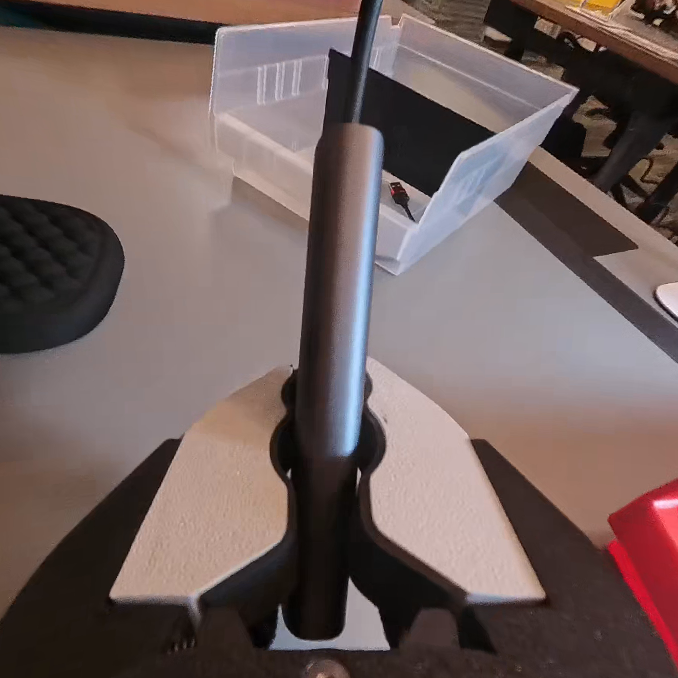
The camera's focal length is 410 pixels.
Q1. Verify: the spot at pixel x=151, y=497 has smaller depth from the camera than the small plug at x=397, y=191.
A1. yes

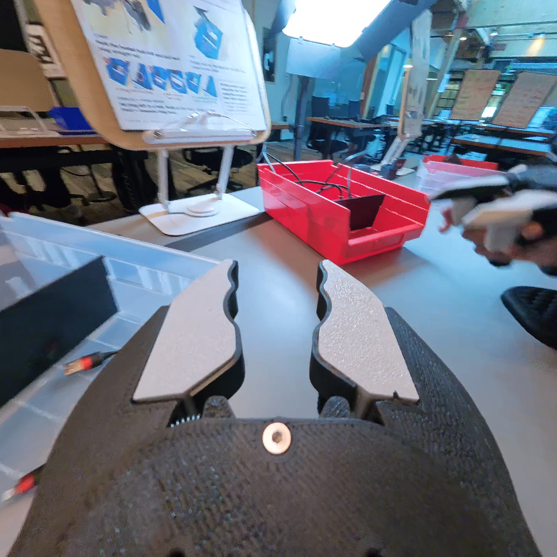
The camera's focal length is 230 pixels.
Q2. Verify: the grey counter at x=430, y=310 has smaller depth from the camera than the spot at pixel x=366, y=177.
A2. yes

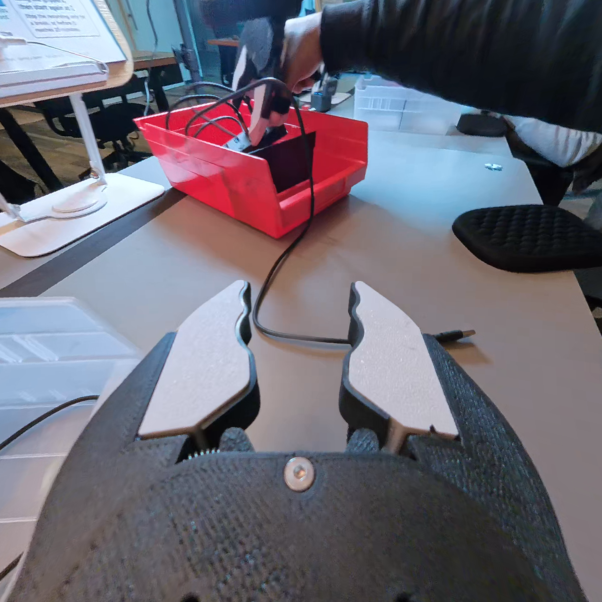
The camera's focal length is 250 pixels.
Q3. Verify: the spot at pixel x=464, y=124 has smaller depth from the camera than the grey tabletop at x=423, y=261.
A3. no

